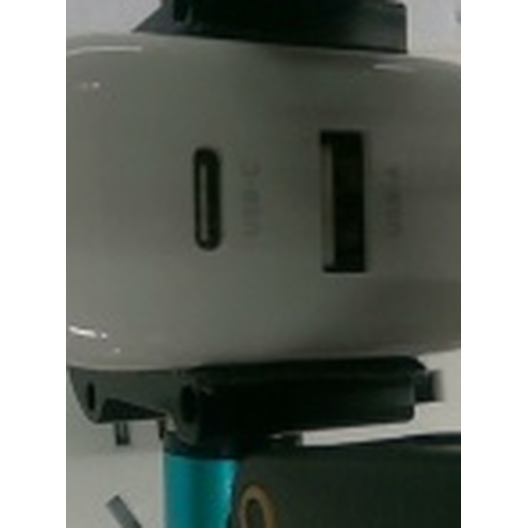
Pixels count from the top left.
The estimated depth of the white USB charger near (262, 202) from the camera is 8 cm.
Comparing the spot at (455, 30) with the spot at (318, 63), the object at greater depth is the spot at (455, 30).
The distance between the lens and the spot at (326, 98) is 8 cm.
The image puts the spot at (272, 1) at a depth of 8 cm.
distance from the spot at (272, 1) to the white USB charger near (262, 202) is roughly 2 cm
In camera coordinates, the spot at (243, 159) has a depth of 8 cm.
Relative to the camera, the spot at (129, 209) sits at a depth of 7 cm.
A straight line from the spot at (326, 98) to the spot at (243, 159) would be 1 cm long.
